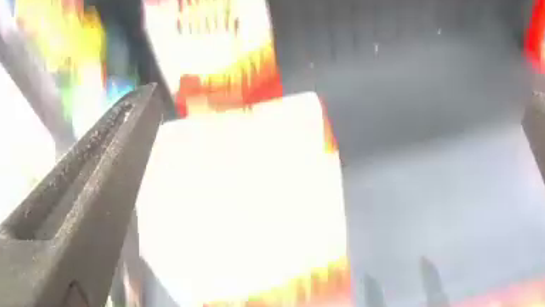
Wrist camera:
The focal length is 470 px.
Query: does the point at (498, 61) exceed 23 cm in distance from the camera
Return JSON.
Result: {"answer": true}
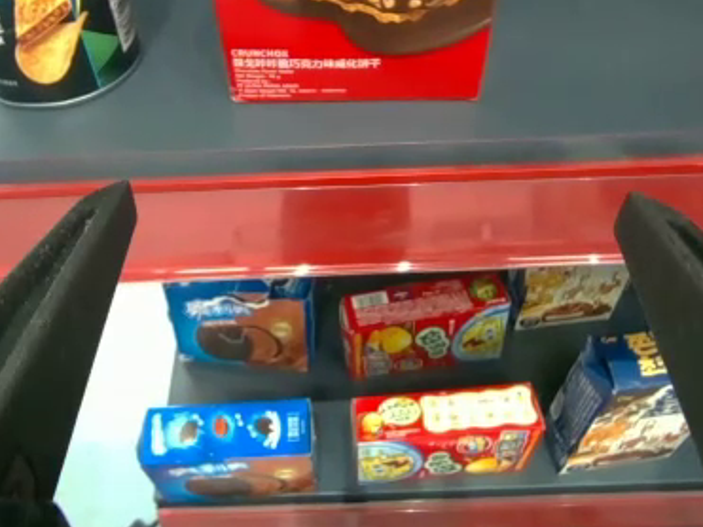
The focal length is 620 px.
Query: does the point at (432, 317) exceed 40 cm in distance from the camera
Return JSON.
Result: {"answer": true}
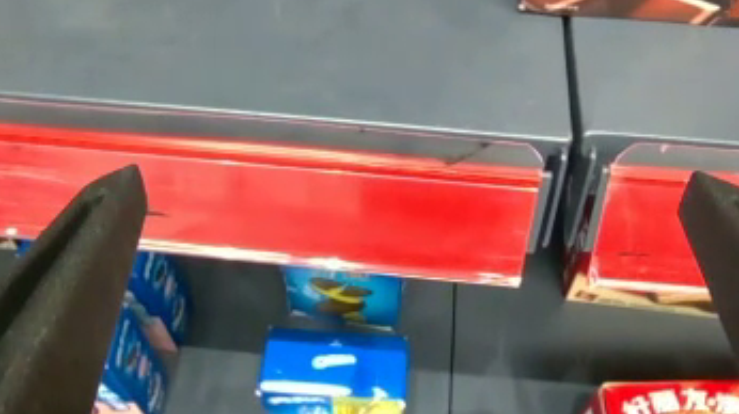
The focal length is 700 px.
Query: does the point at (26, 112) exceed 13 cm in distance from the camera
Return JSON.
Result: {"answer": true}
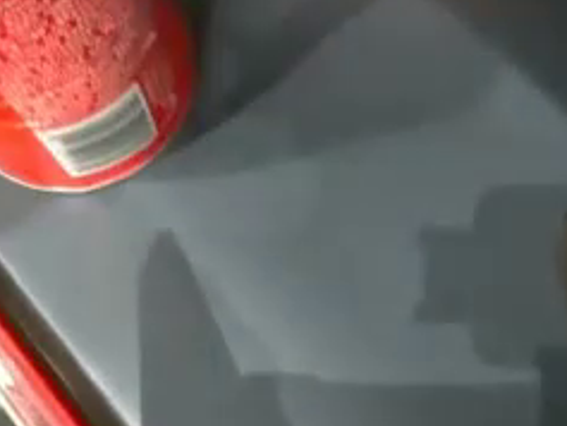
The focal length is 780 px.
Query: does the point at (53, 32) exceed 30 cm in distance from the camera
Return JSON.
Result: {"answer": false}
